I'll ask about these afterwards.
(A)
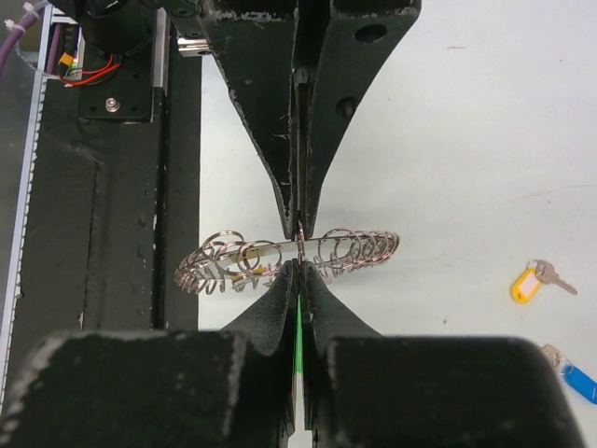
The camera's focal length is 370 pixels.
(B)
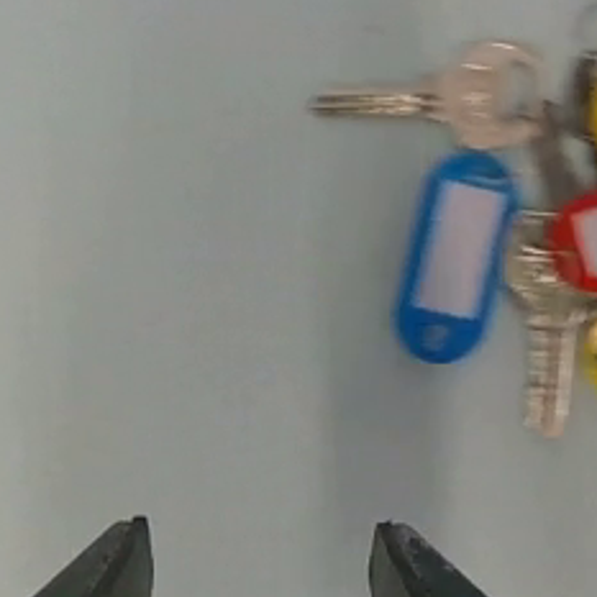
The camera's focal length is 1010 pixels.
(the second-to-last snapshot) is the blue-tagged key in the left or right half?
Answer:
right
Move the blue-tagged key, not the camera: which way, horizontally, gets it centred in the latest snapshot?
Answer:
left
